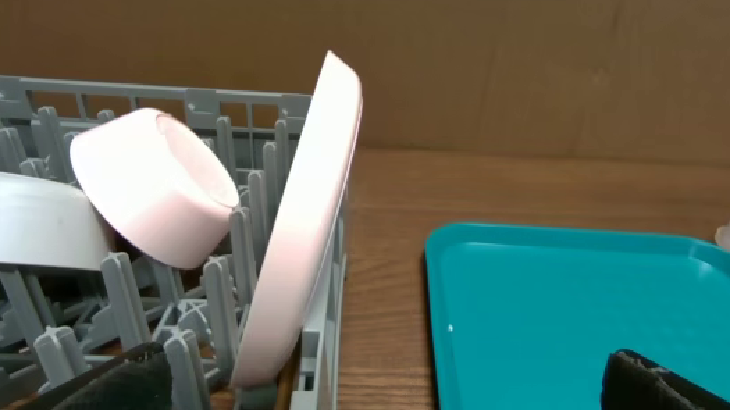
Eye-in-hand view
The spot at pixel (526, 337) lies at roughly 32.5 cm from the camera.
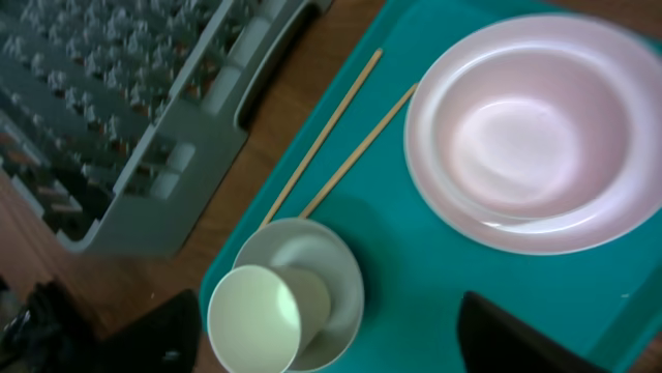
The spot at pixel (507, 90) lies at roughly 27.2 cm from the camera.
